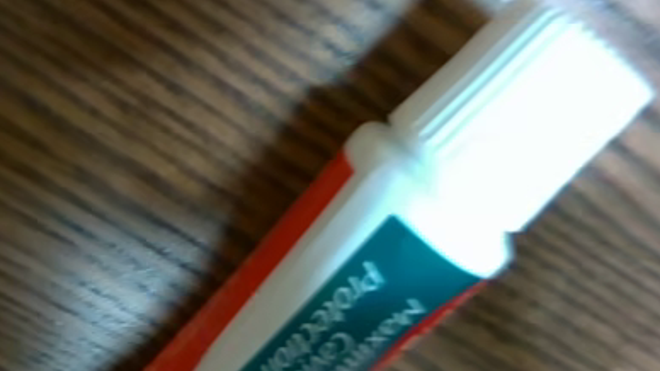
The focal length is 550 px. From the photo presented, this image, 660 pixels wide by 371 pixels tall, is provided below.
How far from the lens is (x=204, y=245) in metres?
0.08

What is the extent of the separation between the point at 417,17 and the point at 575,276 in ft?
0.15

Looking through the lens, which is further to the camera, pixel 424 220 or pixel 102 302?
pixel 102 302

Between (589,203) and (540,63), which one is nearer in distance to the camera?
(540,63)

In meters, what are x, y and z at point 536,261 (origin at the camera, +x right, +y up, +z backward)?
(0.031, -0.012, -0.087)

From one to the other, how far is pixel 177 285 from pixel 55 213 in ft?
0.07

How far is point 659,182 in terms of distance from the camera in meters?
0.08

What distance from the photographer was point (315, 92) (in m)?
0.07

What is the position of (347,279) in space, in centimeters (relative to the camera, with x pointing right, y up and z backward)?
(0.2, -1.0, -6.1)

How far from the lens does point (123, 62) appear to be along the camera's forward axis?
6.8cm

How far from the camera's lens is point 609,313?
92mm

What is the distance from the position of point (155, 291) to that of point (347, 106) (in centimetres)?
4.0

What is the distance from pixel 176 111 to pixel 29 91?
0.063 ft

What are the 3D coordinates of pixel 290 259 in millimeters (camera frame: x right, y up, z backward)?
(-5, -9, -64)

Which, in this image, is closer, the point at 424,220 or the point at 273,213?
the point at 424,220

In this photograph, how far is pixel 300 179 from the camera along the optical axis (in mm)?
77

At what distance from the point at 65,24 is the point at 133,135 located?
16 millimetres

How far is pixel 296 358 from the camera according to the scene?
64 mm

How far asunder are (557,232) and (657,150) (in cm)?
1.7

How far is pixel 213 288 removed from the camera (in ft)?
0.27

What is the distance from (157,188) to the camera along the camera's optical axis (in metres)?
0.07
